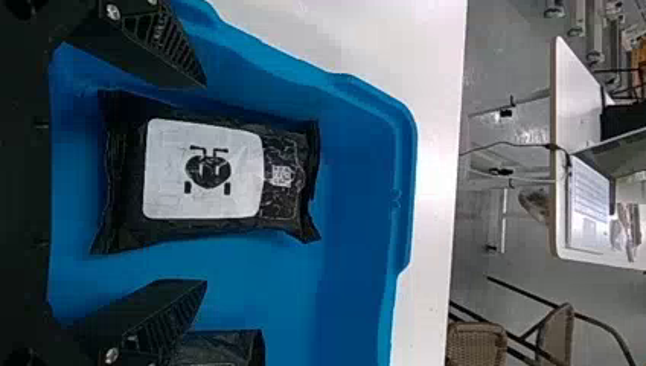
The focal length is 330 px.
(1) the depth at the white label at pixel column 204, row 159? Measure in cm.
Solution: Roughly 19.5 centimeters from the viewpoint.
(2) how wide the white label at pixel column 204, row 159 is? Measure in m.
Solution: I'd say 0.070 meters.
